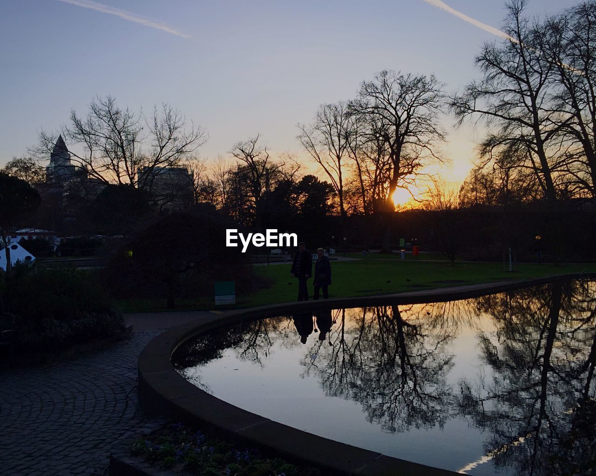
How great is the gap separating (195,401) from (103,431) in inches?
39.8

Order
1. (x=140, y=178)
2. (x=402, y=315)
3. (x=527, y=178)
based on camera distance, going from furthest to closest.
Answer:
(x=140, y=178) > (x=527, y=178) > (x=402, y=315)

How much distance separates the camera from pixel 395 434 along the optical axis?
4.94 metres

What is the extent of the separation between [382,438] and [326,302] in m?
8.91

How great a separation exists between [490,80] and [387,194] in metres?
28.3

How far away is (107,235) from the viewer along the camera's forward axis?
79.5 feet

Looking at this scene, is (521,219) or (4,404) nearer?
(4,404)

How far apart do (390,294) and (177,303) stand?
6767 mm

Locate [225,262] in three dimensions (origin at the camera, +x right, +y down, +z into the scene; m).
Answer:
(-2.21, 0.76, 15.45)

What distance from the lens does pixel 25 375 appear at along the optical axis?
7.64 m

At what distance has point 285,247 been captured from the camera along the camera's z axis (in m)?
58.2

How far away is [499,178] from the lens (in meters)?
24.4

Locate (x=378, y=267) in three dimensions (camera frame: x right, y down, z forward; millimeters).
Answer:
(5280, 1933, 33031)

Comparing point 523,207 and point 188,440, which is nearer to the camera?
point 188,440

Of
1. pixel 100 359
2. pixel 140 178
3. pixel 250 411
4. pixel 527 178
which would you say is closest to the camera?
pixel 250 411

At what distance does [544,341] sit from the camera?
31.2 ft

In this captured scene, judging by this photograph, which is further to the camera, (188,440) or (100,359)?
(100,359)

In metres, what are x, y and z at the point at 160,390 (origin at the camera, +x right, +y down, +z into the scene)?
(-1.50, 1.66, 5.50)

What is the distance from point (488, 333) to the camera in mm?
10430

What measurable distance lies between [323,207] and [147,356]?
5782 centimetres

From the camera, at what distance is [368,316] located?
41.9 feet

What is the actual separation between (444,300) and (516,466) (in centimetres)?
1205

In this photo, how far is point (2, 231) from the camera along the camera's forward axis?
20.5 meters
